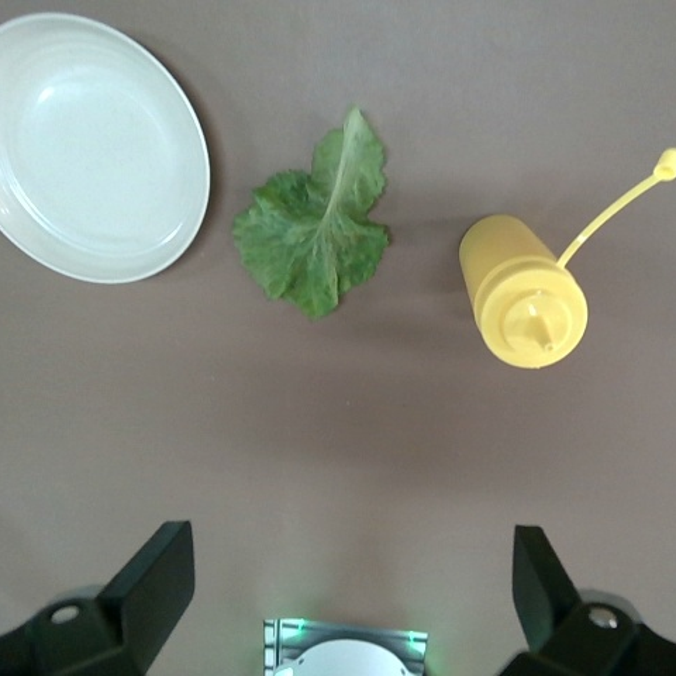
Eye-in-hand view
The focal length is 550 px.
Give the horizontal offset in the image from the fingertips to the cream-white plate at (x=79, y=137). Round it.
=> left 24 cm
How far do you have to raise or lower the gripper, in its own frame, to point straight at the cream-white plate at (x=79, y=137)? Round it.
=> up 19 cm
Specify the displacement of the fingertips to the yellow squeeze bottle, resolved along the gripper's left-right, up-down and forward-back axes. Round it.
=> right 9 cm, up 6 cm and forward 15 cm
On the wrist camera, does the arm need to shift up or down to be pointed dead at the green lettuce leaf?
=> up
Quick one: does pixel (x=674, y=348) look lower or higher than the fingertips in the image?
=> higher
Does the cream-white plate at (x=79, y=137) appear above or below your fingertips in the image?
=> above
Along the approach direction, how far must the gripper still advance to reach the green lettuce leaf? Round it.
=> 30 cm
